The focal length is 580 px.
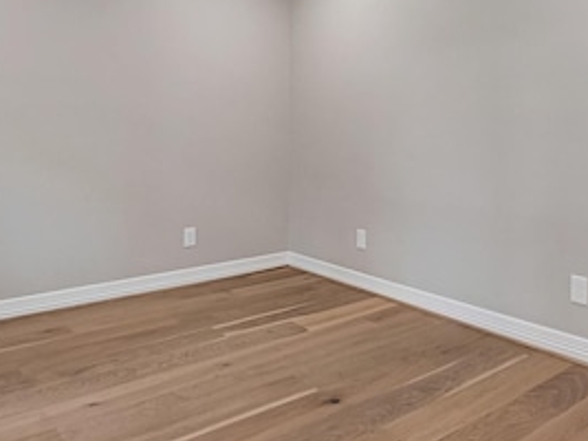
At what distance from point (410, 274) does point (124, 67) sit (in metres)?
2.21

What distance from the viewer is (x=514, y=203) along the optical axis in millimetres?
2869

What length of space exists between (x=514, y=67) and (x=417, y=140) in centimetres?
79

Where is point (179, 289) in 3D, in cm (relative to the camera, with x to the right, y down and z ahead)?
(-73, 42, 398)

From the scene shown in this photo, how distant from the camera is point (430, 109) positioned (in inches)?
128

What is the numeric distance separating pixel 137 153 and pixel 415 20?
1.95 meters

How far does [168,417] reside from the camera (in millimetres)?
2314

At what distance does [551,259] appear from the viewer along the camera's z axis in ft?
8.98

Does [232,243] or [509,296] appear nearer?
[509,296]

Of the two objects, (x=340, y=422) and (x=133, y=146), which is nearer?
(x=340, y=422)

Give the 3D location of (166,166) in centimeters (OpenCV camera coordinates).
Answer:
(-83, -39, 391)

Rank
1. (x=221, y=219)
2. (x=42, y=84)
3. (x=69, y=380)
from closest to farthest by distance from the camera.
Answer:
1. (x=69, y=380)
2. (x=42, y=84)
3. (x=221, y=219)

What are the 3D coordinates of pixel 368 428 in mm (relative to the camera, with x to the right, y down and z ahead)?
(279, 715, 2171)

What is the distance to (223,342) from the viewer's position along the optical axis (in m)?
3.03

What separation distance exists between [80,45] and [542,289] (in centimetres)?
293

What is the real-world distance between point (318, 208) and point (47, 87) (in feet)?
6.41

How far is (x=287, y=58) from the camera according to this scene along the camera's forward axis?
14.2ft

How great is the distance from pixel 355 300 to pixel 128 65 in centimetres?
206

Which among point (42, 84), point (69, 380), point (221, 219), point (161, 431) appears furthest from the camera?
point (221, 219)

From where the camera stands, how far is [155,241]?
3.94 meters

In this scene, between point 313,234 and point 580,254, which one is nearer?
point 580,254

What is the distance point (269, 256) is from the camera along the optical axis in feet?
14.7

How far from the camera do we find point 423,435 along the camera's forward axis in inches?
83.4
